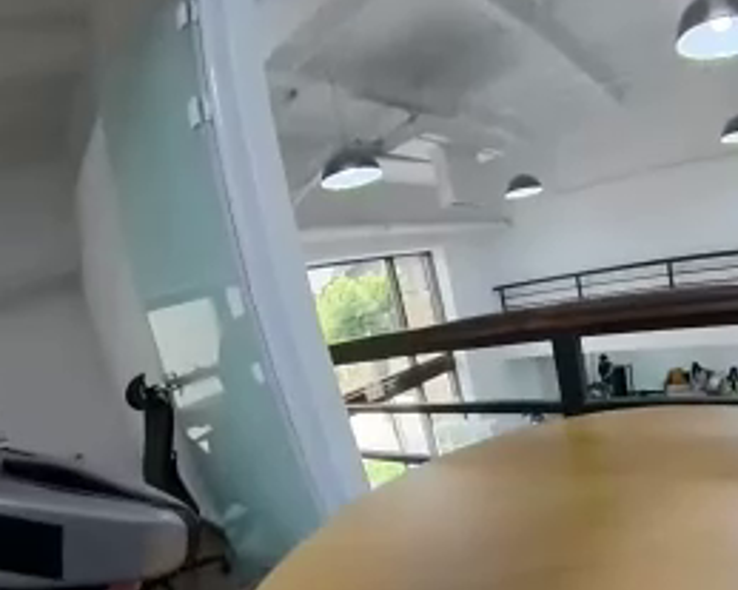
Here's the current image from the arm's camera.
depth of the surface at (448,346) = 1.15 m
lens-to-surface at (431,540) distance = 0.52 m
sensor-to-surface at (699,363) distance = 4.39 m
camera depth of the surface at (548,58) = 4.61 m
